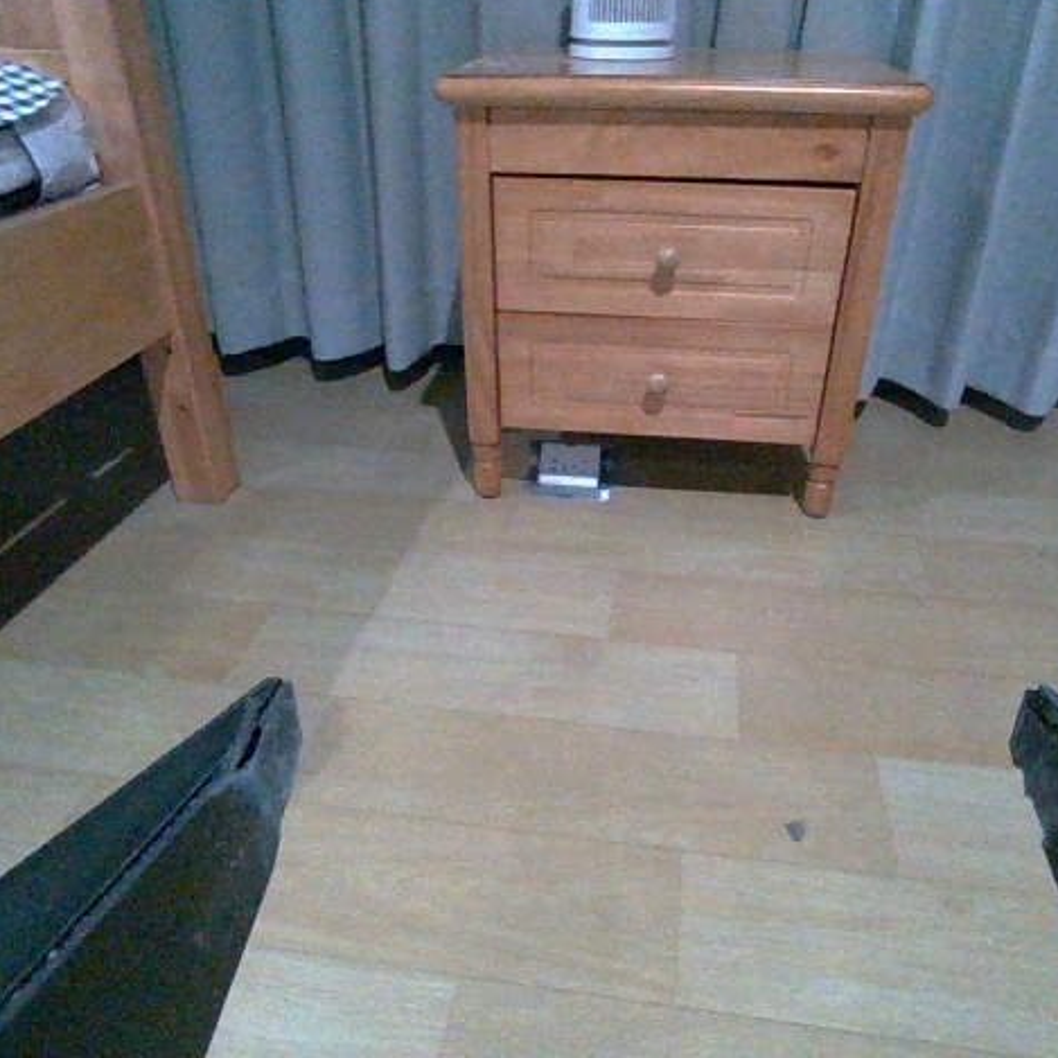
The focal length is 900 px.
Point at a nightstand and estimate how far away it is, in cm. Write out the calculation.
Location: (675, 222)
Edges: (464, 263), (876, 288)
Apparent size = √((876 - 464)² + (288 - 263)²) = 413 px
Physical size ≈ 42.8 cm
Depth = focal length × physical size / apparent size = 900 × 42.8 / 413 = 93.3 cm
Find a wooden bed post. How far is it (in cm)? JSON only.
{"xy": [100, 7], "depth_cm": 81.4}
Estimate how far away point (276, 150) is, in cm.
126.0
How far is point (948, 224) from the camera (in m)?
1.171
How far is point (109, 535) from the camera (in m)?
1.077
